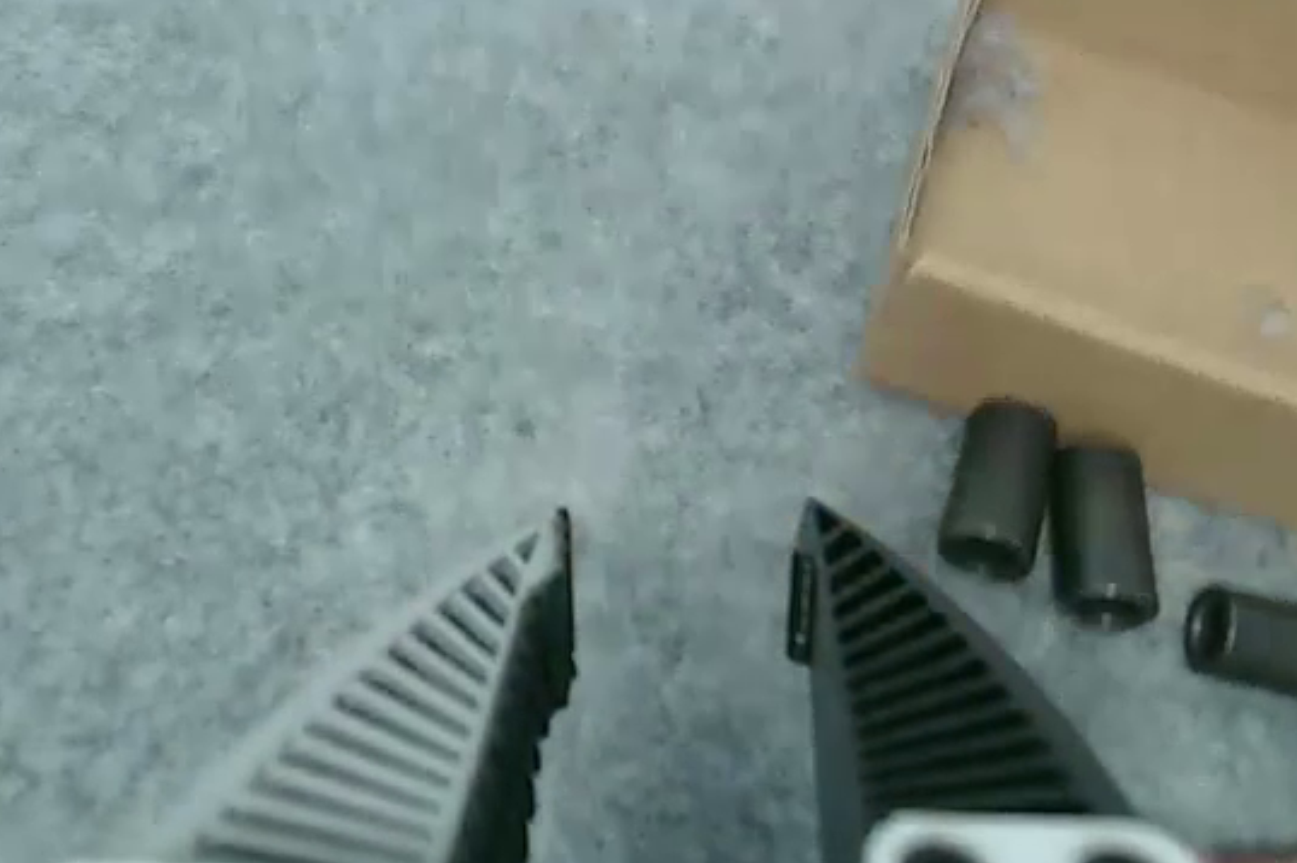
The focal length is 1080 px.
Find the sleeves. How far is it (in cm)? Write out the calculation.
Pixel: (1057, 507)
Opposite edges: (1093, 443), (1108, 630)
Apparent size = √((1108 - 1093)² + (630 - 443)²) = 188 px
Real size ≈ 3.4 cm
Depth = focal length × real size / apparent size = 1080 × 3.4 / 188 = 19.5 cm
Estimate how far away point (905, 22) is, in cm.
28.2
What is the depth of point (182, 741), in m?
0.170
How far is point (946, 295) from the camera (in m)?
0.195
